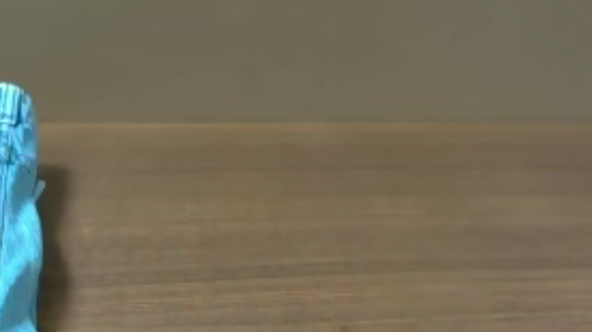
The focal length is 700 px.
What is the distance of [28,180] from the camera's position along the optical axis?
0.427 meters

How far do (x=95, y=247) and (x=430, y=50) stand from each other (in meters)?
0.340

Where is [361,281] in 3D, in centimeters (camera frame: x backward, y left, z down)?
(-42.7, -3.9, 7.1)

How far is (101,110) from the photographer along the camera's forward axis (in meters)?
0.608

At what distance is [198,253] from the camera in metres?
0.439

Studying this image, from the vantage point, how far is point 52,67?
22.98 inches

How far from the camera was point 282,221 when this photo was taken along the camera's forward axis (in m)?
0.482

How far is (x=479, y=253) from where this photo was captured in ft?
1.521

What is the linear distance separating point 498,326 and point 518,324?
0.43 inches

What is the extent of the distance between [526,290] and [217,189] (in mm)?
221

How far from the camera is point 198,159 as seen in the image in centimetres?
55.8

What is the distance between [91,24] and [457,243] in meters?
0.339

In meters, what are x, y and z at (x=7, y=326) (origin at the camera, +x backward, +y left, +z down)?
(-0.317, 0.138, 0.077)

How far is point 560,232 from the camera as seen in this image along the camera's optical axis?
1.628 ft

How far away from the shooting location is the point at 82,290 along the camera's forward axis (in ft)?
1.298

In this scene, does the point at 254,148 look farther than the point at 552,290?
Yes

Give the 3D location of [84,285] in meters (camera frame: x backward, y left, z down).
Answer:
(-0.400, 0.126, 0.071)

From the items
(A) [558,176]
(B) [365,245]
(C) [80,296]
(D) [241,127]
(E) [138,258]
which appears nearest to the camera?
(C) [80,296]

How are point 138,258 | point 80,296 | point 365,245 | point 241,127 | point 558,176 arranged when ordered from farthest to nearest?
1. point 241,127
2. point 558,176
3. point 365,245
4. point 138,258
5. point 80,296

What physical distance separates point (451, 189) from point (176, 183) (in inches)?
8.15

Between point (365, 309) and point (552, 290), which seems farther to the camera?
point (552, 290)

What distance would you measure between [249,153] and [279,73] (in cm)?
8.3

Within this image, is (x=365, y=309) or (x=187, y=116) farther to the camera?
(x=187, y=116)
